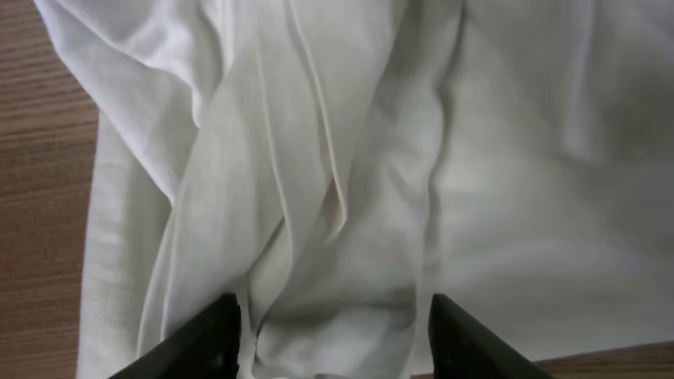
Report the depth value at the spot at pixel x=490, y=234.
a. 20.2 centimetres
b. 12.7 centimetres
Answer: b
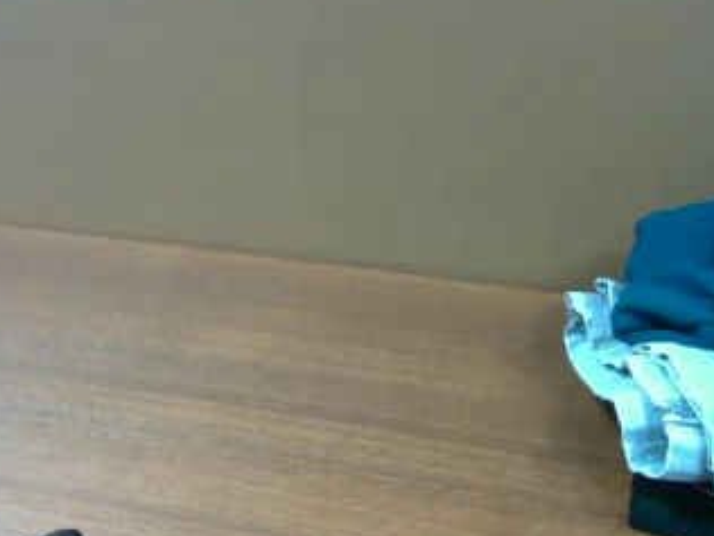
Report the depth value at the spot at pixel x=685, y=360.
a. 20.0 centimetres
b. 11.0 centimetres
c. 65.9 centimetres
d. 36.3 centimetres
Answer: d
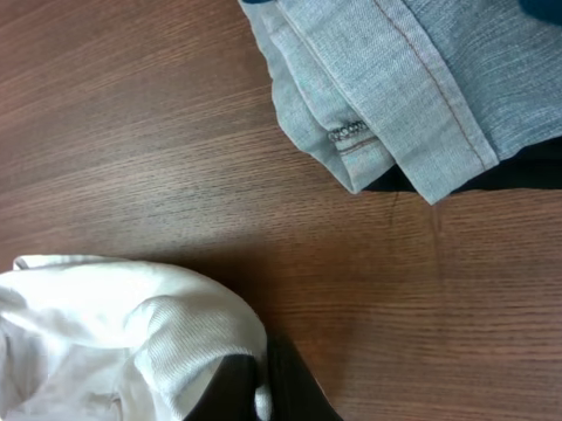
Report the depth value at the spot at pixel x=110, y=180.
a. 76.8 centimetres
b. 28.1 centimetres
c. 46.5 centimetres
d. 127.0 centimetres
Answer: b
